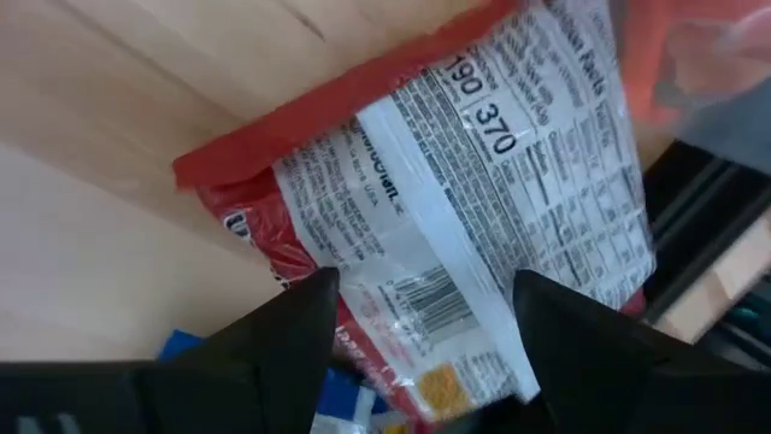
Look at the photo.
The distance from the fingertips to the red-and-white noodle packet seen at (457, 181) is 3.0 cm.
